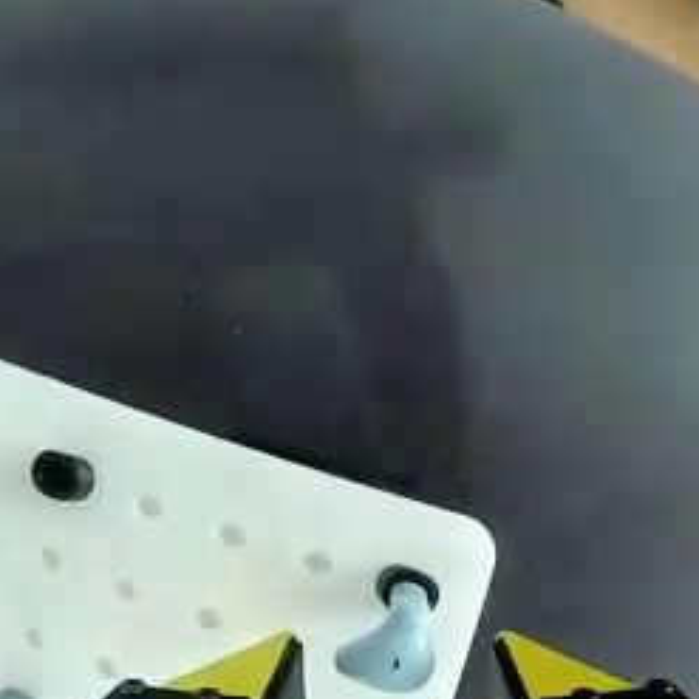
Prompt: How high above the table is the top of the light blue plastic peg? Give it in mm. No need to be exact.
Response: 37

